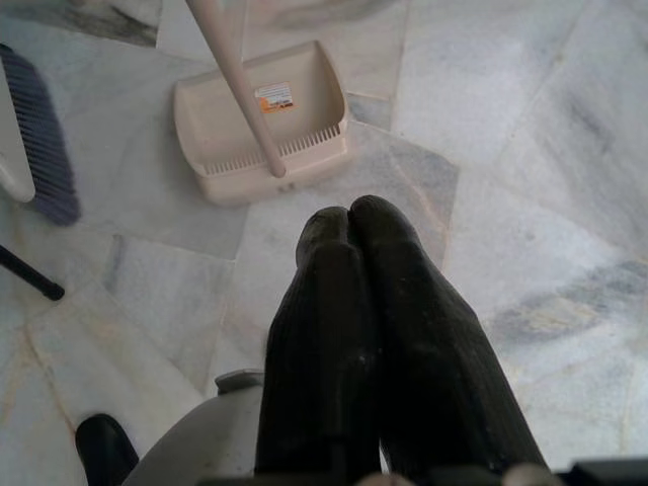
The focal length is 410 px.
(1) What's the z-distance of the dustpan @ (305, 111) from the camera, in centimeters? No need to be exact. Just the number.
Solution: 67
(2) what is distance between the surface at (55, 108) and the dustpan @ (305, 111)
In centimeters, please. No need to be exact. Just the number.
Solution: 42
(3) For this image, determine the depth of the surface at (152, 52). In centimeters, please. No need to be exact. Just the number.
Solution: 70
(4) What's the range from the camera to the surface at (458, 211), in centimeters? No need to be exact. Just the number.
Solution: 66
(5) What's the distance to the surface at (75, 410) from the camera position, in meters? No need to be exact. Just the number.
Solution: 0.63
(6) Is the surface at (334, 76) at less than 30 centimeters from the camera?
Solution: no
